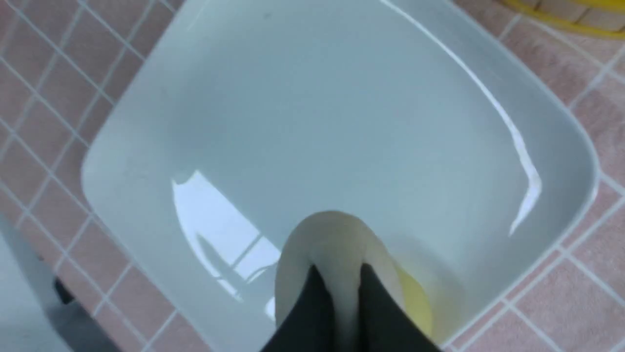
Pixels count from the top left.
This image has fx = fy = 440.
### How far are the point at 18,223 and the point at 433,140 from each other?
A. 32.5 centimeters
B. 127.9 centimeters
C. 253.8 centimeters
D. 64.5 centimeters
A

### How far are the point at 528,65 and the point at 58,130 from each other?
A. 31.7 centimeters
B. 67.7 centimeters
A

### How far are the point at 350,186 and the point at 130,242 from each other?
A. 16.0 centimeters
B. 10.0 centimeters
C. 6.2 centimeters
A

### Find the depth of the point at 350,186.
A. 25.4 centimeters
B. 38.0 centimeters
A

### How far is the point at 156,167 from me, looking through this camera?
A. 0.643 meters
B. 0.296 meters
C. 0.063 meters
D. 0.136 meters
B

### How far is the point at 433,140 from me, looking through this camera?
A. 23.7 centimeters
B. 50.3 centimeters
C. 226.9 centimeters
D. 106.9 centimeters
A

